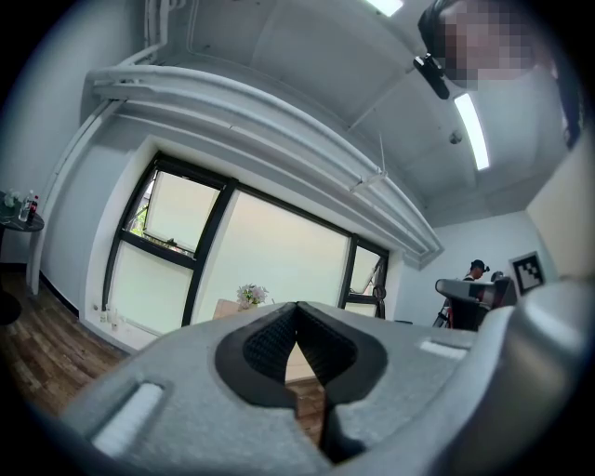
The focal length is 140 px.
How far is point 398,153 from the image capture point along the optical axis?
186.2 centimetres

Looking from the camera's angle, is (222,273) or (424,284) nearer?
(222,273)

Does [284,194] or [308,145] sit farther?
[284,194]

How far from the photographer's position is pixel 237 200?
1358mm

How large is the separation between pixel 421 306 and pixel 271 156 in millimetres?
3518

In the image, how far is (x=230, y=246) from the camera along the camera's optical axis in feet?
4.19

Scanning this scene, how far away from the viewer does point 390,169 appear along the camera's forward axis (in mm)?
1988

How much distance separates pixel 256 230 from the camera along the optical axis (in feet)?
4.61

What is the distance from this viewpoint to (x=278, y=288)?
1.42 m

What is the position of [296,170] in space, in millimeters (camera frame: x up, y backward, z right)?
(637, -1289, -20)

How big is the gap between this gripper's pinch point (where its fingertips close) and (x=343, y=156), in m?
1.13

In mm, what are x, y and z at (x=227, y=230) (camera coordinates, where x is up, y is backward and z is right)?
(60, -1283, -689)

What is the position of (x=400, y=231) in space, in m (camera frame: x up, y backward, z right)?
(0.082, -1.930, 1.601)

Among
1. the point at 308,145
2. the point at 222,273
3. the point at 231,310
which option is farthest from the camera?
the point at 222,273

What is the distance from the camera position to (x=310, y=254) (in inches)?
64.39

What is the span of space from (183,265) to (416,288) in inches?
142.91

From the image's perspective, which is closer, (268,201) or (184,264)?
(184,264)

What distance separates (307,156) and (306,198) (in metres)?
0.39

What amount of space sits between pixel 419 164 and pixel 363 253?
192.8cm

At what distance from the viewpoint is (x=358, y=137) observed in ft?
5.64

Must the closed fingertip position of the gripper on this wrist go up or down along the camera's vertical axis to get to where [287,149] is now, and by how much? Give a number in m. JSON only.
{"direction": "up", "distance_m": 0.750}

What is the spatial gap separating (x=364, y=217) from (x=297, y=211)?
2.763ft

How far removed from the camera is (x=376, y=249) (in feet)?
6.85

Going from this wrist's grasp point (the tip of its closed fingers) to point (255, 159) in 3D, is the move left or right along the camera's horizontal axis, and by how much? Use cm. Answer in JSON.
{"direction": "left", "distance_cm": 39.0}

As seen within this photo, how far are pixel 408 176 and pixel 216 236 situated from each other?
3302mm

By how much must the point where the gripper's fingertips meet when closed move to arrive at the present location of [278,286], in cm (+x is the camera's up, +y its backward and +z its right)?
(-48.0, -131.4, -21.6)

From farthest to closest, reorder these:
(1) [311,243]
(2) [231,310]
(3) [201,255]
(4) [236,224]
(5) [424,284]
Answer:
(5) [424,284]
(1) [311,243]
(4) [236,224]
(3) [201,255]
(2) [231,310]
